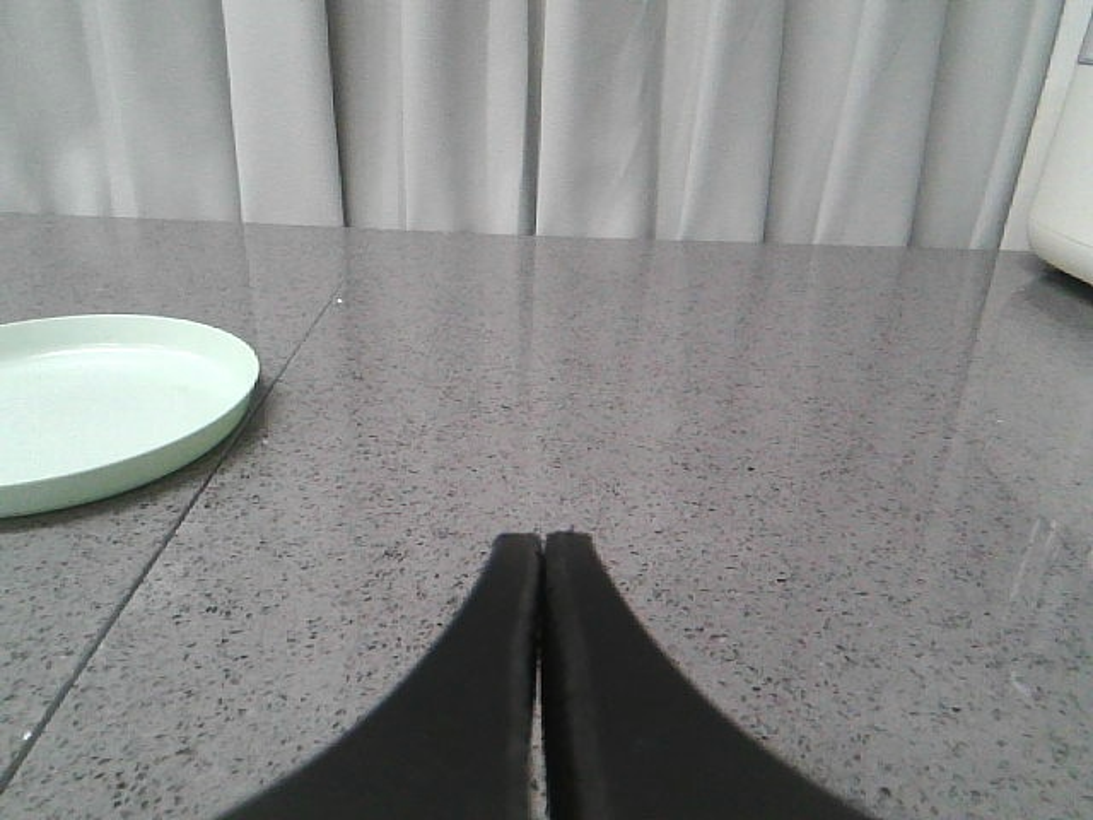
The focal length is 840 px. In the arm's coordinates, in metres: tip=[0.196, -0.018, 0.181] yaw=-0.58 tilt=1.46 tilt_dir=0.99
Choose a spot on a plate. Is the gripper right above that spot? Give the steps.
Plate: at (94, 412)
Where the gripper would land: below the image
Offset right in the image ≈ -0.202 m
Offset up in the image ≈ 0.254 m
Image right, in the arm's axes = (cos(yaw), sin(yaw)) = (cos(-0.58), sin(-0.58)) = (0.836, -0.548)
Image up, in the arm's axes = (-sin(yaw), cos(yaw)) = (0.548, 0.836)
Move = offset right · image right + offset up · image up = -0.202 · (0.836, -0.548) + 0.254 · (0.548, 0.836) = (-0.030, 0.323) m
Goal = tip + move = (0.196, -0.018) + (-0.030, 0.323) = (0.166, 0.305) m
Distance to move = √((-0.030)² + 0.323²) = 0.324 m
Lined up (within 0.02 m)? 0.324 ≥ 0.02, so no
